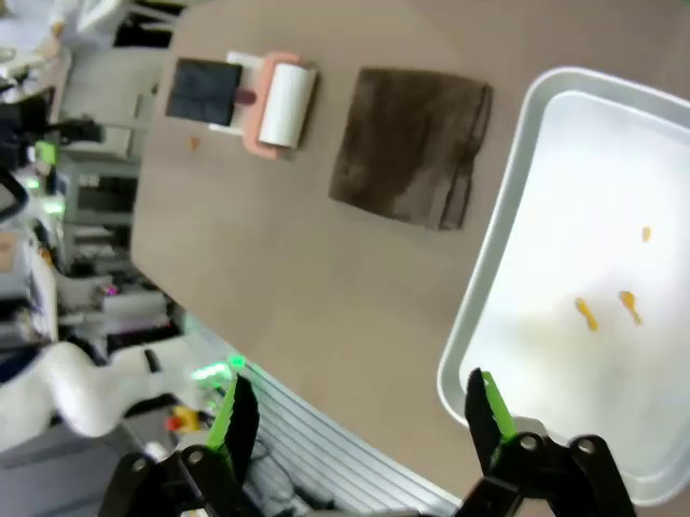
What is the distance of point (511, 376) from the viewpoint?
356 millimetres

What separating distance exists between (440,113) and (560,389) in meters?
0.301

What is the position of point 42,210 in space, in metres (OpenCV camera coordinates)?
(-1.540, -0.288, 1.569)

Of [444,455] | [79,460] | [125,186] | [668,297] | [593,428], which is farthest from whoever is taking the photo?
[79,460]

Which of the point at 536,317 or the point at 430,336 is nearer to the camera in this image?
the point at 536,317

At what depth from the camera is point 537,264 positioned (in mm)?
336

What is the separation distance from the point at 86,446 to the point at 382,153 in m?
3.546

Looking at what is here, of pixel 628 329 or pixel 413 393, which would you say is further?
pixel 413 393

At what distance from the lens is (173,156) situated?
695 millimetres

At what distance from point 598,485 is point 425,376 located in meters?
0.355

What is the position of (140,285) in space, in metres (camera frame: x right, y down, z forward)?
(-1.236, 0.115, 2.166)

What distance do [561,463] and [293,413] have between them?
71.2 centimetres

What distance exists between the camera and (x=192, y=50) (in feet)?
2.163

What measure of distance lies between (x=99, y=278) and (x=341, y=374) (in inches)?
79.98

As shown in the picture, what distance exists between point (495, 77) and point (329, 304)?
0.327m

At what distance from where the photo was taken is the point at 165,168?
71.3 cm

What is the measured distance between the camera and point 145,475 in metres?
0.082

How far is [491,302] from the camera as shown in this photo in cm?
36.4

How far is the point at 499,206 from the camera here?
330 mm

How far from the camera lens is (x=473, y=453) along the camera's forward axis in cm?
38.4

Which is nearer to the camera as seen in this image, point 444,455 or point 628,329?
point 628,329

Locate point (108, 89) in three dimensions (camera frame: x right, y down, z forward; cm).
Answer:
(-225.5, -169.0, 300.5)

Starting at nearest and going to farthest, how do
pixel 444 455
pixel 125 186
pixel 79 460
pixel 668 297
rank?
pixel 668 297, pixel 444 455, pixel 125 186, pixel 79 460
